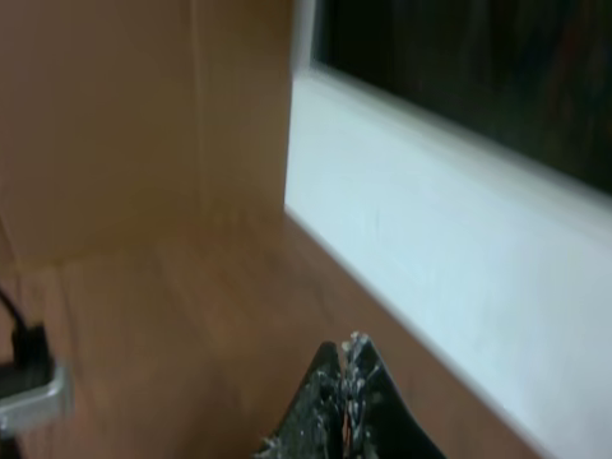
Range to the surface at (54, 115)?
about 0.737 m
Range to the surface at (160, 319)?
about 0.814 m
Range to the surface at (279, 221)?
about 1.136 m
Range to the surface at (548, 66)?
about 0.511 m
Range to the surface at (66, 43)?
about 0.694 m
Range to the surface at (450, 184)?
about 0.647 m
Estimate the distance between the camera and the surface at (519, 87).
about 0.547 m
